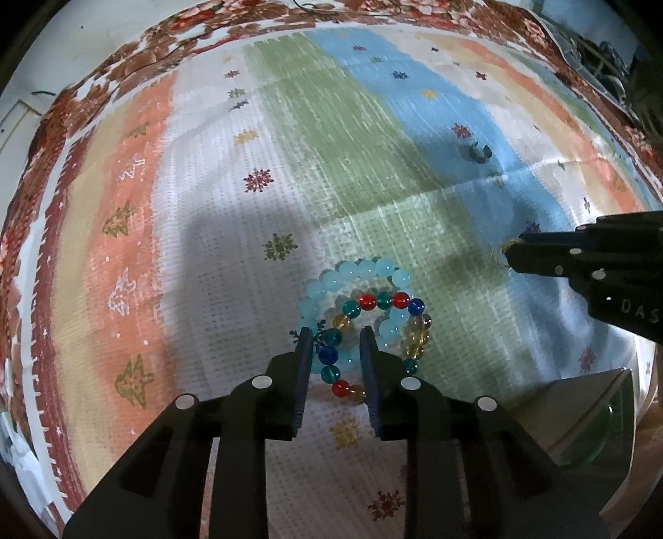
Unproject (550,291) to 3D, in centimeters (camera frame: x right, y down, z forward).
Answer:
(16.7, 1.3, 14.5)

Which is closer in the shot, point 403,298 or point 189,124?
point 403,298

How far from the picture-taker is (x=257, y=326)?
13.9 centimetres

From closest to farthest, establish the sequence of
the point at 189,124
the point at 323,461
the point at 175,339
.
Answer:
1. the point at 323,461
2. the point at 175,339
3. the point at 189,124

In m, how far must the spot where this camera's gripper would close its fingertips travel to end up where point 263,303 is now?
0.048

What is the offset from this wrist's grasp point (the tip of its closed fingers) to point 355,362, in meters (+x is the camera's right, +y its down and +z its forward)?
(0.011, 0.014, 0.003)

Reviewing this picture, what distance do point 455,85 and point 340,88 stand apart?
153mm

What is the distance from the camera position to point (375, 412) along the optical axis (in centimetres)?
7.2

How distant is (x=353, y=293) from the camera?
14.7 centimetres

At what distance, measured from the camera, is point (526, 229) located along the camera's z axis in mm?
164

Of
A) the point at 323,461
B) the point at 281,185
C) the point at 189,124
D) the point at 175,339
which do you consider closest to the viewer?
the point at 323,461

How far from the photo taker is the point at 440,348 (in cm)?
13.8

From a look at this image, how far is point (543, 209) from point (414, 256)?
0.149 metres

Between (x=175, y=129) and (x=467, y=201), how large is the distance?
0.294 m

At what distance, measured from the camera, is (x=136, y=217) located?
0.538 ft

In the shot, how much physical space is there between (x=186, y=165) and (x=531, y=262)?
26.8 cm

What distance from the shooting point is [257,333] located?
0.138 meters

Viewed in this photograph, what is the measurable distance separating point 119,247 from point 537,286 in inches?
13.10

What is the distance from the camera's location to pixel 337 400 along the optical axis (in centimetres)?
12.6

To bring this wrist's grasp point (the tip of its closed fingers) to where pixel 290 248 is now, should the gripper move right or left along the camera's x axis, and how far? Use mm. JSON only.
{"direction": "left", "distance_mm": 28}

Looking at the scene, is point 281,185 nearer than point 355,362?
No

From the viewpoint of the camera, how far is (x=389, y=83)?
0.225 meters

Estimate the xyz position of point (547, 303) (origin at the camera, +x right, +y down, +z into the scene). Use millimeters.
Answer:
(159, 22, 142)

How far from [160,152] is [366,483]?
0.321 meters

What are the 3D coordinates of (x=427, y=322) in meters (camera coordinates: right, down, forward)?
(0.054, 0.029, 0.142)

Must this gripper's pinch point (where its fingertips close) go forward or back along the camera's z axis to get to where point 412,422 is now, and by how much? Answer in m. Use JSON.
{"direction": "back", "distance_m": 0.066}

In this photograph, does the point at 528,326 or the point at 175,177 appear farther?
the point at 175,177
